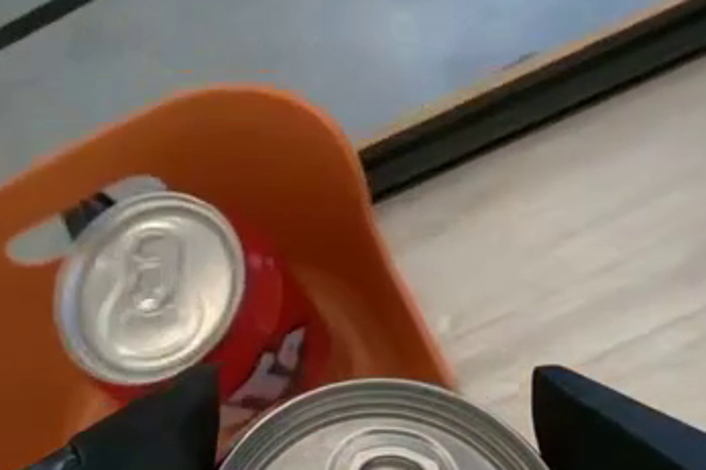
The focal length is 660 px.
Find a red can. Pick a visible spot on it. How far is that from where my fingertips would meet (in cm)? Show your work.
Where the fingertips would meet: pixel (357, 398), depth ≈ 11.0 cm
Red can: pixel (180, 296), depth ≈ 17.3 cm
Forward = object depth − fingertip depth = 17.3 − 11.0 = 6.3 cm
Right of the fingertips ≈ -4.1 cm
Down from the fingertips ≈ -1.6 cm
Total distance = √(forward² + right² + down²) = √(6.3² + (-4.1)² + (-1.6)²) = 7.7 cm
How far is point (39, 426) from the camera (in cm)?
26.2
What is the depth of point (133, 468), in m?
0.07
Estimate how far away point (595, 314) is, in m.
0.27
